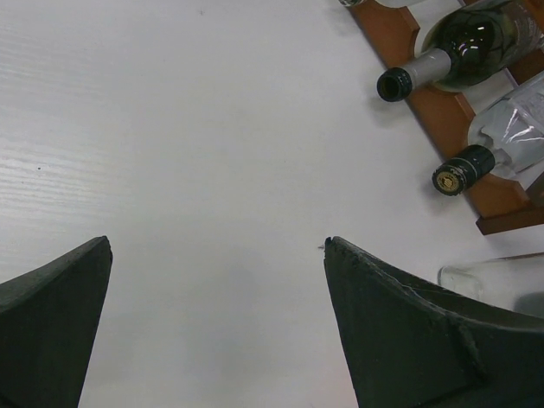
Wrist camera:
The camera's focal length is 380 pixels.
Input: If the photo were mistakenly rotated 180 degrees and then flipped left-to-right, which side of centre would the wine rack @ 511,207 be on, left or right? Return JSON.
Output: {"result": "right"}
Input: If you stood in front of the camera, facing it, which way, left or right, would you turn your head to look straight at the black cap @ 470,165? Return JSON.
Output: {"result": "left"}
